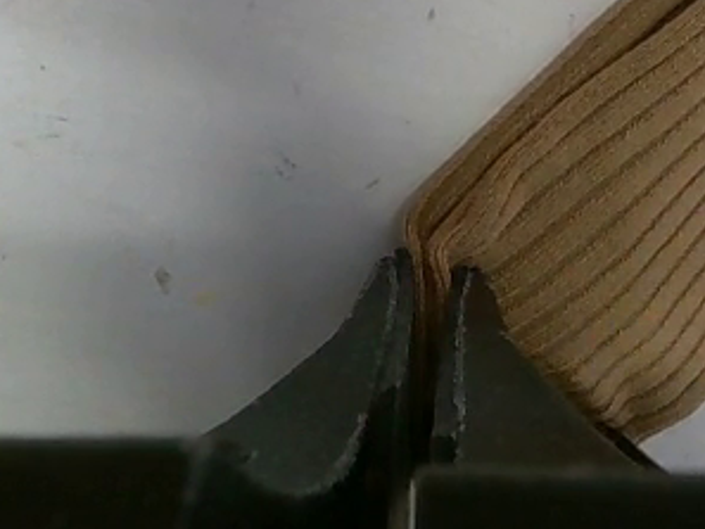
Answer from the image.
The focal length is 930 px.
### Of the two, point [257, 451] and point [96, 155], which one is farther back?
Point [96, 155].

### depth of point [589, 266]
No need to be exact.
Approx. 16 centimeters.

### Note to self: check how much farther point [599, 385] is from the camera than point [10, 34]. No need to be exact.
Approx. 6 centimeters.

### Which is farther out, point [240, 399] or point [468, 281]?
Point [240, 399].

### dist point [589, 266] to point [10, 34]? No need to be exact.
Approx. 10 centimeters.

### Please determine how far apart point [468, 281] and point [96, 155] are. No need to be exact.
Approx. 5 centimeters.

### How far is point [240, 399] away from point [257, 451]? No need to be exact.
Approx. 8 centimeters.

